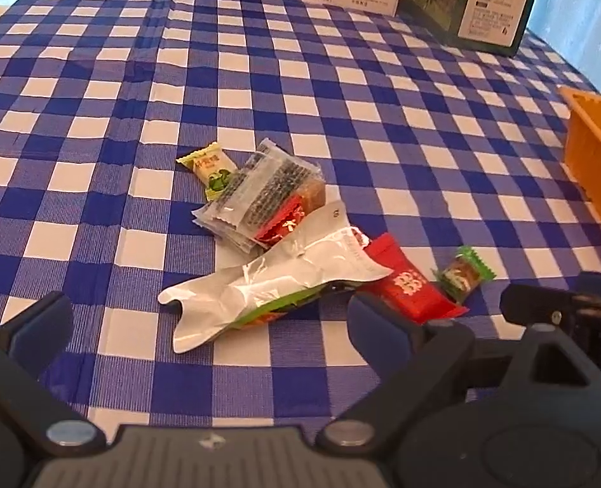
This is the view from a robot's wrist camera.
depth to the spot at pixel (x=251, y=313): 23 cm
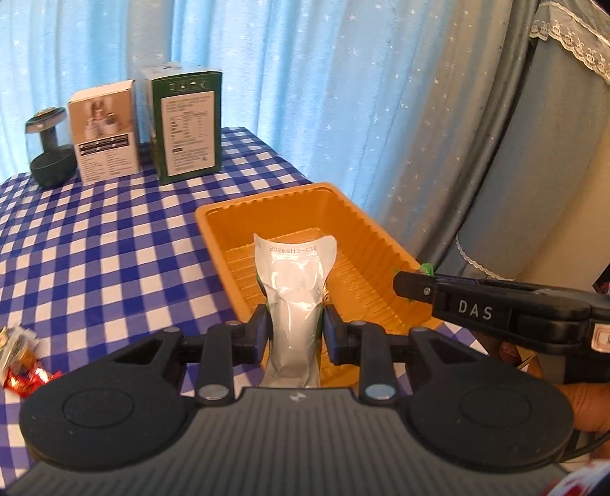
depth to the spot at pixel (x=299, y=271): 15 cm
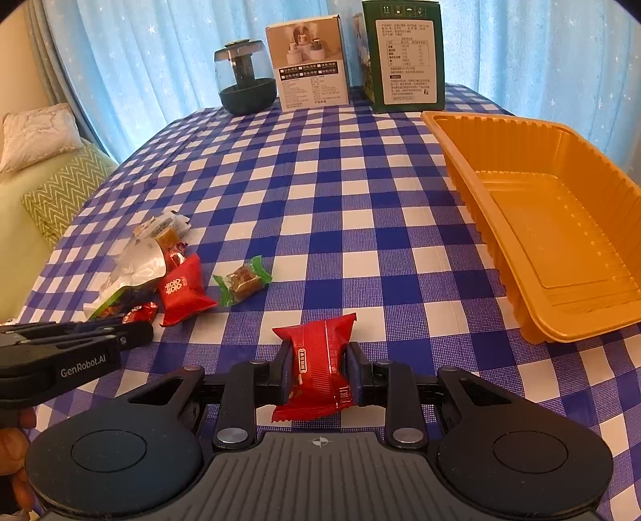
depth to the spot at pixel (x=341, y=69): 45 cm
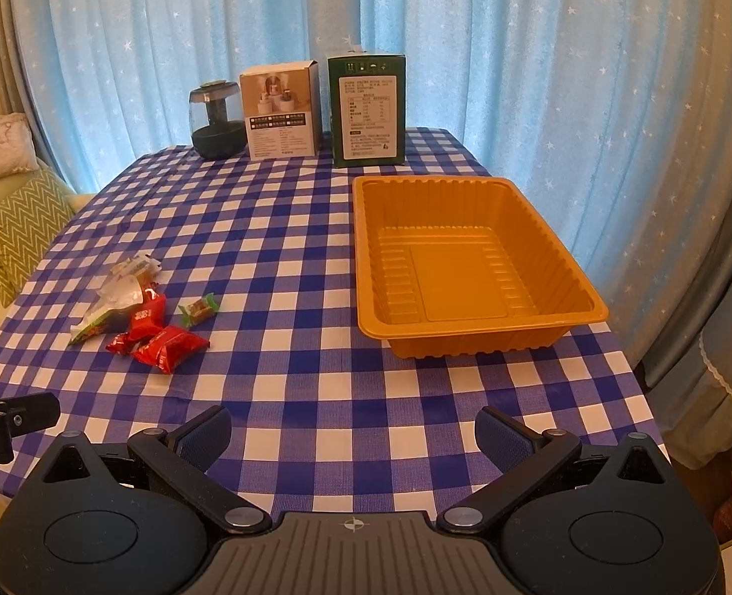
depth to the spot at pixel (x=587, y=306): 29 cm
